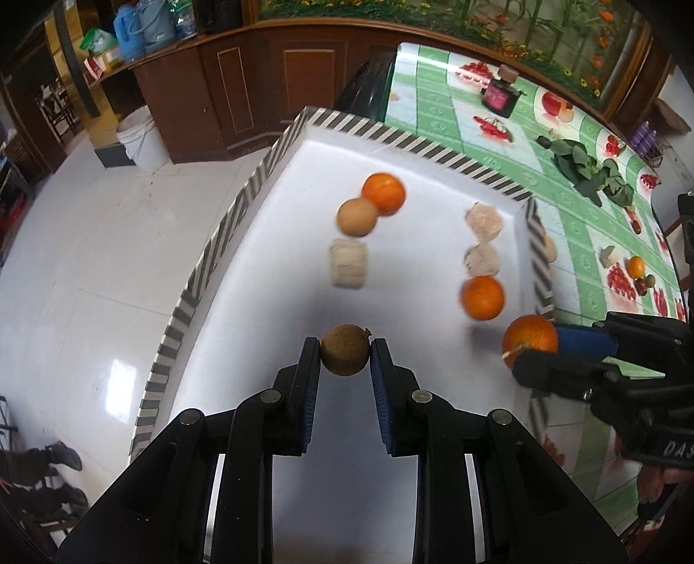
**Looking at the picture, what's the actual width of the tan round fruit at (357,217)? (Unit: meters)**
About 0.029 m.

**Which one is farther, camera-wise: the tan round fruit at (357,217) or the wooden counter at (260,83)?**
The wooden counter.

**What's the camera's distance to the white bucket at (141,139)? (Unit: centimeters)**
About 102.4 cm.

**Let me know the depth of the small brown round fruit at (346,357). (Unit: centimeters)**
About 11.2 cm.

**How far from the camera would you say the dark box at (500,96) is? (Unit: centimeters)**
About 30.1 cm.

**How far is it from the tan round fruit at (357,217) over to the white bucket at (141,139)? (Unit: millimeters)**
About 1633 mm.

